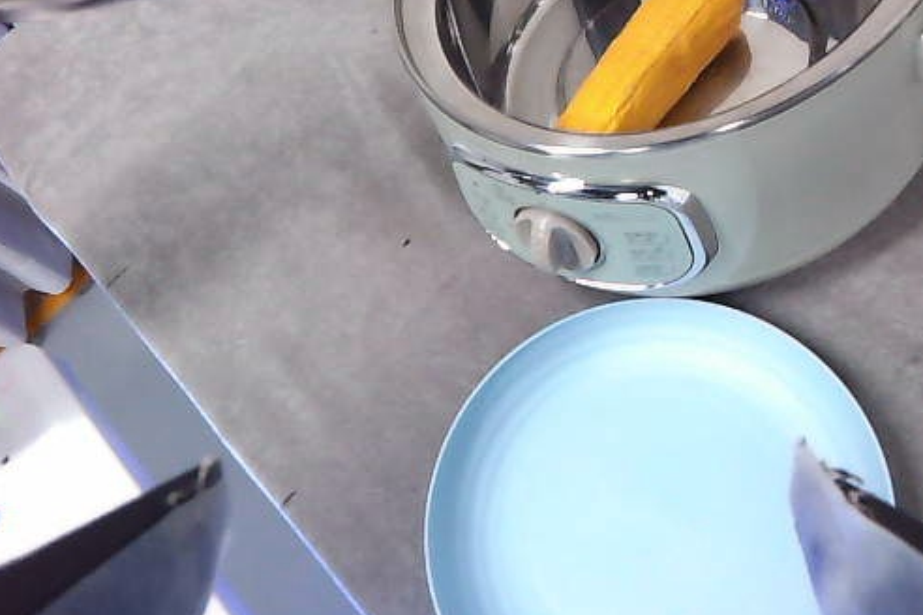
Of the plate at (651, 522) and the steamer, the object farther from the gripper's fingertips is the steamer.
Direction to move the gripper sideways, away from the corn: left.
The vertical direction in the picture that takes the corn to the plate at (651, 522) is down.
